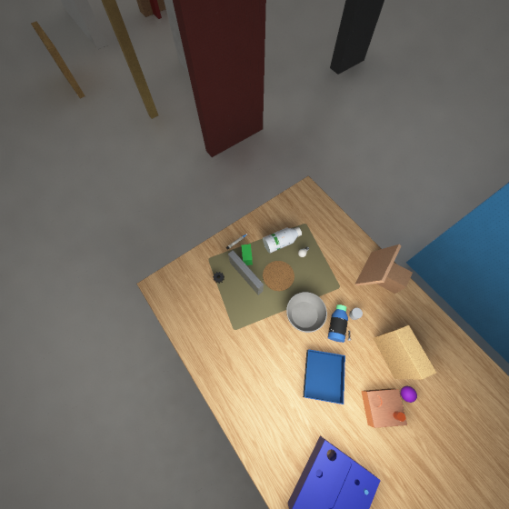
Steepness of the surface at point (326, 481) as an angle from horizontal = 1 deg
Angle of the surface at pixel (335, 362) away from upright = 90 deg
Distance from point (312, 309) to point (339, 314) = 8 centimetres
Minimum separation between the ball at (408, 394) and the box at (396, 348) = 2 centimetres
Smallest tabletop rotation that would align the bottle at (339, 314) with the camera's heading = 17 deg
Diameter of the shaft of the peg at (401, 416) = 2 centimetres
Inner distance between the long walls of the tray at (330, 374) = 10 centimetres
